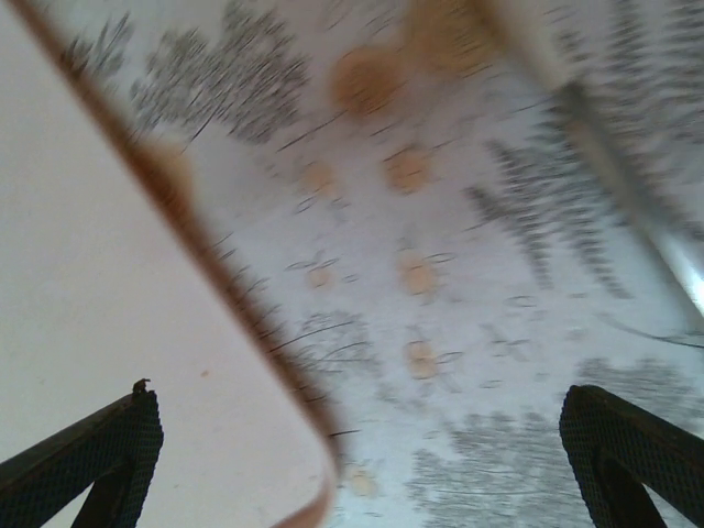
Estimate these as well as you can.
Input: How much greater is the camera distance to the tray seen at (131, 275) than to the surface at (541, 133)? (in cm) Use a full sentence.
Output: Seen from the camera, the tray seen at (131, 275) lies further off than the surface at (541, 133) by about 4.1 cm.
Input: How far back from the lens is the surface at (43, 311)? (in cm) Use a full sentence.
Output: Measured from the camera, the surface at (43, 311) is 21.3 cm away.
Input: Find the distance between the surface at (640, 246) and the camera. (in cm) Use a full sentence.
Output: The z-distance from the camera to the surface at (640, 246) is 15.6 cm.
Input: Which has the lower depth value, the surface at (318, 32) or the surface at (656, 432)? Use a full sentence.
Output: In the comparison between the surface at (318, 32) and the surface at (656, 432), the closer to the camera is the surface at (656, 432).
Input: What's the range from the camera to the surface at (33, 285)? (in cm) Use a full sentence.
Output: Relative to the camera, the surface at (33, 285) sits at a depth of 21.3 cm.
Input: What's the 3D distance the surface at (318, 32) to the tray seen at (131, 275)? (in cm) Use a full sentence.
Output: The distance from the surface at (318, 32) to the tray seen at (131, 275) is 13.7 cm.
Input: In this photo, does the surface at (367, 208) lie less than 30 cm from the point the shot was taken from? Write 1 for yes and 0 for no.
Output: 1
